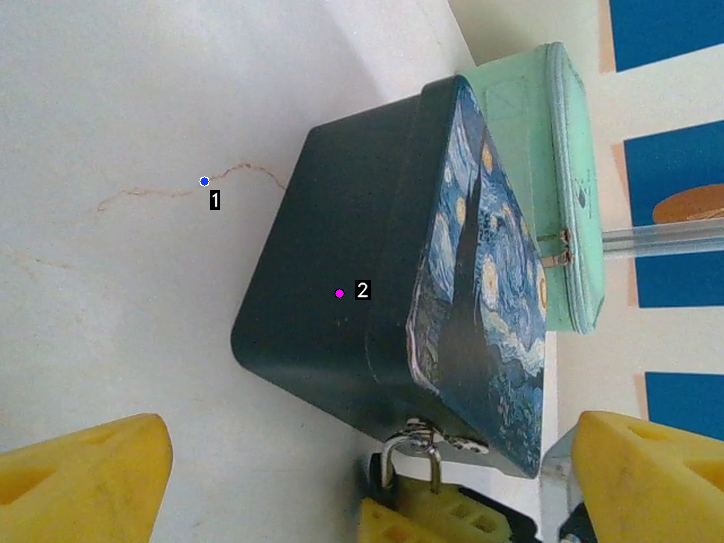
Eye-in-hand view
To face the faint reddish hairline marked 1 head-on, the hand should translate six centimetres to the left and three centimetres up.
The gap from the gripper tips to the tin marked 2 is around six centimetres.
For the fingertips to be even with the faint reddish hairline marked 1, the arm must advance nine centimetres.
